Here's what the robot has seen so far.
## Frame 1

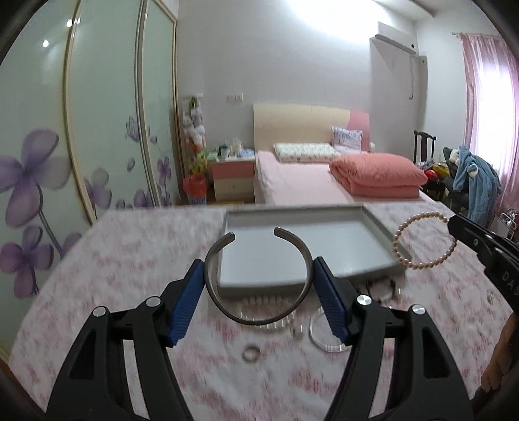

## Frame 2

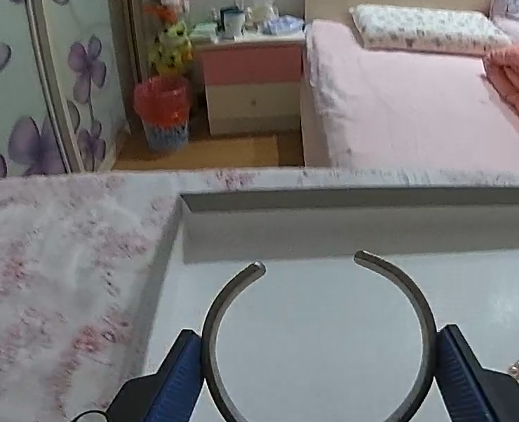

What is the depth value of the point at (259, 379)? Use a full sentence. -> The camera sees the point at (259, 379) at a depth of 19.0 centimeters.
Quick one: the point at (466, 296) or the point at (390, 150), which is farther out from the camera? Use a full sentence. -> Of the point at (390, 150) and the point at (466, 296), the one farther from the camera is the point at (390, 150).
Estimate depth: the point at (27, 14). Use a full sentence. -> From the viewpoint of this photo, the point at (27, 14) is 116.5 centimeters away.
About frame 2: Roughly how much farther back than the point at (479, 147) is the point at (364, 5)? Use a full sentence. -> The depth gap between the point at (479, 147) and the farther point at (364, 5) is 85.2 centimeters.
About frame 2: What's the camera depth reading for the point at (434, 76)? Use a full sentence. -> Judging by eye, the point at (434, 76) is 136.7 centimeters from the camera.
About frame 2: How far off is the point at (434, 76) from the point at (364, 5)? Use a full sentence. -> The vector from the point at (364, 5) to the point at (434, 76) has a length of 69.2 centimeters.
